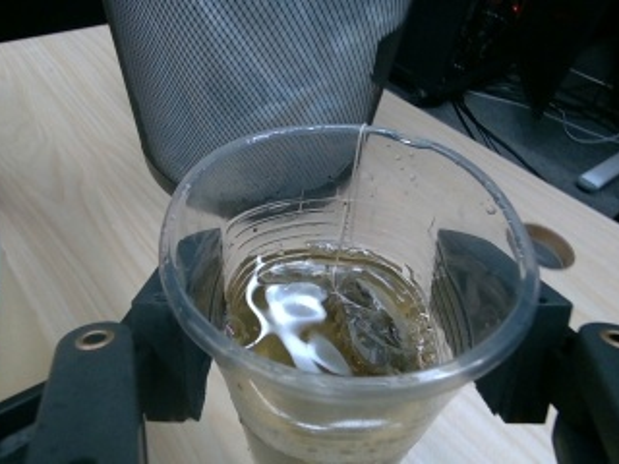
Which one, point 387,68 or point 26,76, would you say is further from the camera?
point 26,76

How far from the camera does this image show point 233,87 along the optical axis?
25.0cm

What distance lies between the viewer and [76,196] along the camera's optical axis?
1.024 ft

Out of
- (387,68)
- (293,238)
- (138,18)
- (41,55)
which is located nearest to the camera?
(293,238)

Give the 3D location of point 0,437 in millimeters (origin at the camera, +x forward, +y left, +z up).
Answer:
(60, 46, -31)

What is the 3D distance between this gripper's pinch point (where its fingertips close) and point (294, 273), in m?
0.04

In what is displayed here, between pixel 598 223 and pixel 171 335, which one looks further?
pixel 598 223

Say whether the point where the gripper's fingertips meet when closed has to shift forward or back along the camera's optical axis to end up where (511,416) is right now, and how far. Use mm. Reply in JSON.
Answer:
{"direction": "back", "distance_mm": 30}

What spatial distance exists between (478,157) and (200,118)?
0.915ft

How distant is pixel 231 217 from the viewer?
11.4 centimetres

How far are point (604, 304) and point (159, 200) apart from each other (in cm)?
33.5

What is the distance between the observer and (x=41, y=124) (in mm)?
368

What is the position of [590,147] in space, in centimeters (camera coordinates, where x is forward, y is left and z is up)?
(173.9, -113.6, 34.0)

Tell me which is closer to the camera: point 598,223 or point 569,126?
point 598,223

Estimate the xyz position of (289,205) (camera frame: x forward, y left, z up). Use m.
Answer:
(0.131, 0.006, 0.008)

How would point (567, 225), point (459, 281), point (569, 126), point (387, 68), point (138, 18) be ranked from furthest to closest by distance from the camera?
point (569, 126)
point (567, 225)
point (387, 68)
point (138, 18)
point (459, 281)

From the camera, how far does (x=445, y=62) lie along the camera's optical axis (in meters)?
1.68

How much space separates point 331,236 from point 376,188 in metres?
0.03

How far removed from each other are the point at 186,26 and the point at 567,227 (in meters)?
0.33

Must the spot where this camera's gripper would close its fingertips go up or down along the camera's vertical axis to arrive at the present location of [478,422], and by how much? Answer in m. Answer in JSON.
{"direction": "down", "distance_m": 0.097}

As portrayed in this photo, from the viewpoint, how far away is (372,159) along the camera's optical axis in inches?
4.58

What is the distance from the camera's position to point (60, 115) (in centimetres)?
38.0

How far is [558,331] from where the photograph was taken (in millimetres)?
76

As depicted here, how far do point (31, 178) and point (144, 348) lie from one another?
0.32 metres

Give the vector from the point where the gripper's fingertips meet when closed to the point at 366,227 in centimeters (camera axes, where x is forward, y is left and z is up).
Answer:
(2.5, -1.5, 1.0)

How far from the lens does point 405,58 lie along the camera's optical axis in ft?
5.87

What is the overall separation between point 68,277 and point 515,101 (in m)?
2.09
